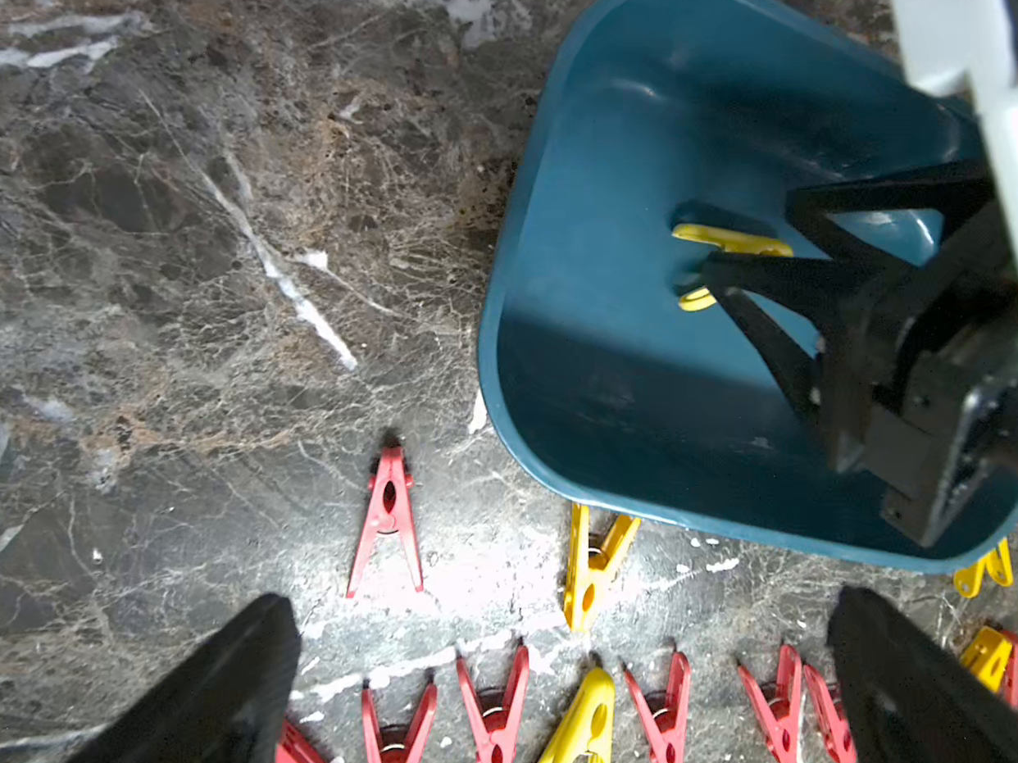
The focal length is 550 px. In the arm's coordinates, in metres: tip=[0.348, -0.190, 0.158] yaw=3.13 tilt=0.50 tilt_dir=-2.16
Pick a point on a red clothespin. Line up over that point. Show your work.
Red clothespin: pixel (393, 482)
Going straight down, the gripper lands at: (460, 412)
Error right in the picture ≈ -0.028 m
Error up in the picture ≈ -0.021 m
Picture right, in the arm's axes = (cos(yaw), sin(yaw)) = (cos(3.13), sin(3.13)) = (-1.000, 0.012)
Picture up, in the arm's axes = (-sin(yaw), cos(yaw)) = (-0.012, -1.000)
Move = error right × picture right + error up × picture up = -0.028 × (-1.000, 0.012) + (-0.021) × (-0.012, -1.000) = (0.028, 0.021) m
New position = tip + move = (0.348, -0.190) + (0.028, 0.021) = (0.376, -0.169) m
Distance to move = √(0.028² + 0.021²) = 0.035 m
Lined up before the move (within 0.02 m)? 0.035 ≥ 0.02, so no
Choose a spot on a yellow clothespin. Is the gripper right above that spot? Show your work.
Yellow clothespin: pixel (583, 734)
Going straight down, the gripper lands at: (460, 412)
Error right in the picture ≈ 0.051 m
Error up in the picture ≈ -0.136 m
Picture right, in the arm's axes = (cos(yaw), sin(yaw)) = (cos(3.13), sin(3.13)) = (-1.000, 0.012)
Picture up, in the arm's axes = (-sin(yaw), cos(yaw)) = (-0.012, -1.000)
Move = error right × picture right + error up × picture up = 0.051 × (-1.000, 0.012) + (-0.136) × (-0.012, -1.000) = (-0.049, 0.137) m
New position = tip + move = (0.348, -0.190) + (-0.049, 0.137) = (0.299, -0.053) m
Distance to move = √((-0.049)² + 0.137²) = 0.145 m
Lined up (within 0.02 m)? 0.145 ≥ 0.02, so no
